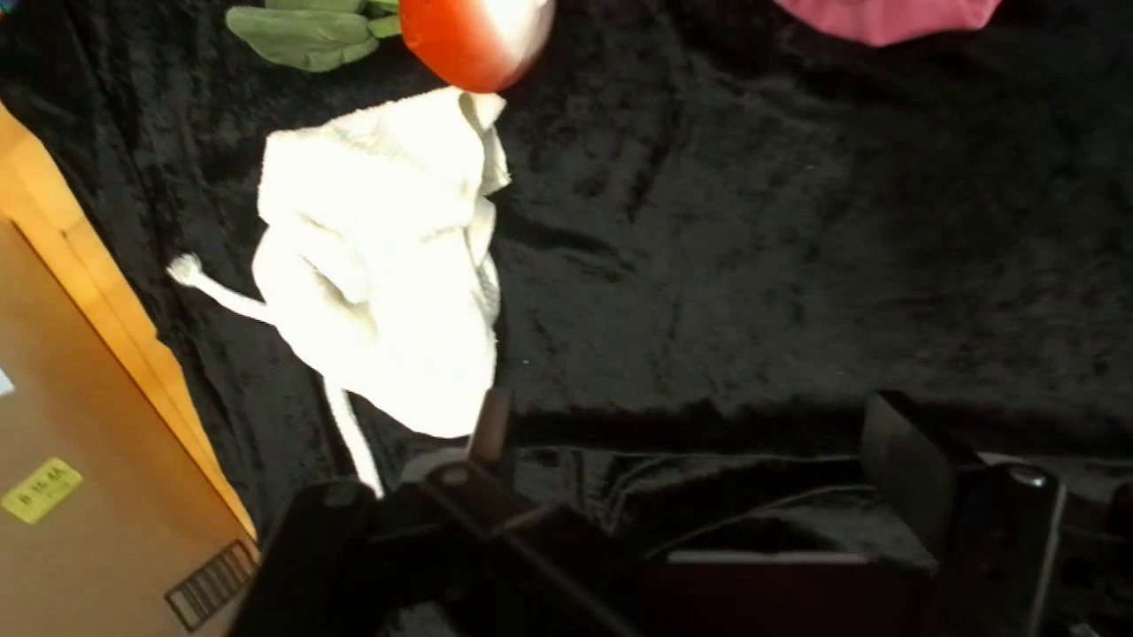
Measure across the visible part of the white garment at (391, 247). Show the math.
Physical size ≈ 18.8 cm
Endpoints: (283, 131), (497, 360)
Size in pixels = √((497 − 283)² + (360 − 131)²) = 313 px
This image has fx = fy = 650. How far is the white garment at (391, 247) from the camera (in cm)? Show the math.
Depth = focal length × physical size ÷ size in pixels = 650 × 18.8 ÷ 313 = 39.0 cm
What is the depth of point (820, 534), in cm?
39.1
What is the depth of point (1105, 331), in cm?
31.6
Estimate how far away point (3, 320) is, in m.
0.51
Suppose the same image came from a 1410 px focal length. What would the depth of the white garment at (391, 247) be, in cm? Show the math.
Depth = focal length × physical size ÷ size in pixels = 1410 × 18.8 ÷ 313 = 84.7 cm
